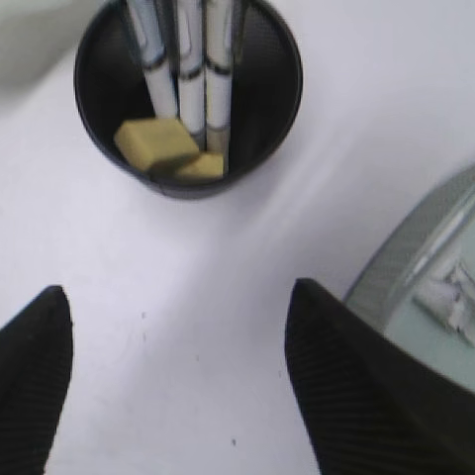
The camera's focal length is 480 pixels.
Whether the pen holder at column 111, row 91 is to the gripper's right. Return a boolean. false
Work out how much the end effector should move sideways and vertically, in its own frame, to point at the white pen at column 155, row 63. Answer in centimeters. The gripper should go 1 centimeter left and 5 centimeters up.
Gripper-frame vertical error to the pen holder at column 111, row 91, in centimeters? Move 4 centimeters up.
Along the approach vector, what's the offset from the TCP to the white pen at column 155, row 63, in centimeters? About 10 centimeters.
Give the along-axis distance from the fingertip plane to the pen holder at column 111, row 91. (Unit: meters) Looks like 0.10 meters.
